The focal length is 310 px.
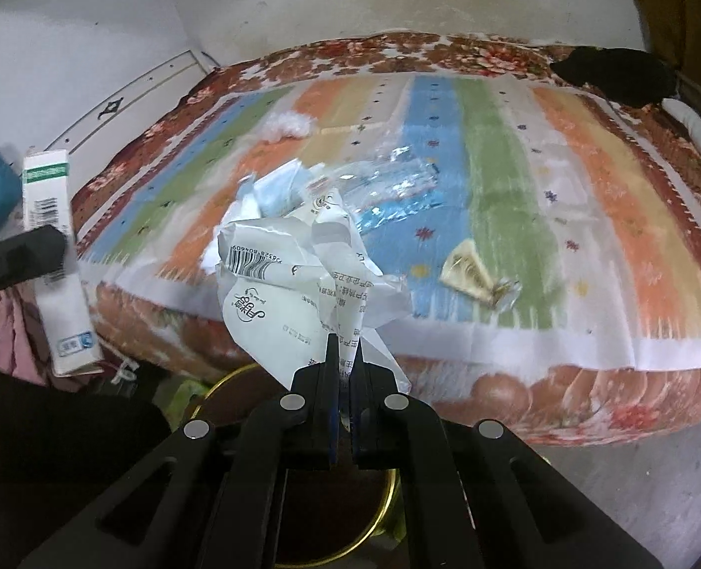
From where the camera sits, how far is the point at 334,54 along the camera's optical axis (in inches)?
37.96

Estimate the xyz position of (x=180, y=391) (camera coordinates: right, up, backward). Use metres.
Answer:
(-0.402, -0.261, -0.618)

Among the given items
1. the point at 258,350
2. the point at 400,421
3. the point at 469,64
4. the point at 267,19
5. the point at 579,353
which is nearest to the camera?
the point at 400,421

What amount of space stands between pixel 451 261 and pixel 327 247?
0.187 metres

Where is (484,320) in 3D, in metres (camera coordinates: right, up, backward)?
(0.130, -0.036, -0.275)

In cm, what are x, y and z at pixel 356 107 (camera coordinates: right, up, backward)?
(1.8, 41.9, -63.8)

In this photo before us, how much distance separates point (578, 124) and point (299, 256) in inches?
29.10

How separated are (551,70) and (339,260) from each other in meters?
1.127

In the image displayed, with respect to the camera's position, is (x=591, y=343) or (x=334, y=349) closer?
(x=334, y=349)

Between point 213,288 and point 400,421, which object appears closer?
point 400,421

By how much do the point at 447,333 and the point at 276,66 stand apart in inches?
49.69

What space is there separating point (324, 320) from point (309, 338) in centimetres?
1.0

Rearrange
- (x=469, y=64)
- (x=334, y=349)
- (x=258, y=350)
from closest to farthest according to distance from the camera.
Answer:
(x=334, y=349) → (x=258, y=350) → (x=469, y=64)

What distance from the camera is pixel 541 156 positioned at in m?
0.423

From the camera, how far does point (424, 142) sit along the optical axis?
0.488 meters

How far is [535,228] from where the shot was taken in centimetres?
33.3

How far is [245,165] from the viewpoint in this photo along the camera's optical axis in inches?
21.67

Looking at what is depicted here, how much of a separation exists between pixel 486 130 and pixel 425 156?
0.163 metres

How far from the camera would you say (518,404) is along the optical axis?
0.870 ft

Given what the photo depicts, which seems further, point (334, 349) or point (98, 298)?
point (98, 298)

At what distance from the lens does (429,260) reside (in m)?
0.326

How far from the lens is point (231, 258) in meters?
0.143

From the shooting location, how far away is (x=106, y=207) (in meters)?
0.580
